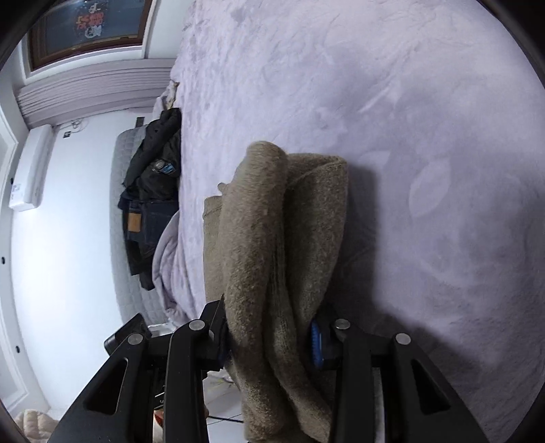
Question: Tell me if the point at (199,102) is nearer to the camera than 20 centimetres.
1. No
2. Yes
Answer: 1.

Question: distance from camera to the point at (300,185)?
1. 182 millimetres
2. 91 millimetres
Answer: 2.

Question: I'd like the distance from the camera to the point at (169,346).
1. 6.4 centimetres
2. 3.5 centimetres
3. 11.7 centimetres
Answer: 1.

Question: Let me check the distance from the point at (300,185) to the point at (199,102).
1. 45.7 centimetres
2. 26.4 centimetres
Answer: 1.

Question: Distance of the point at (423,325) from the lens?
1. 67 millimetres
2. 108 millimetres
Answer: 1.

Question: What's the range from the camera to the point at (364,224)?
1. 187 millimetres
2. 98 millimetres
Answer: 2.

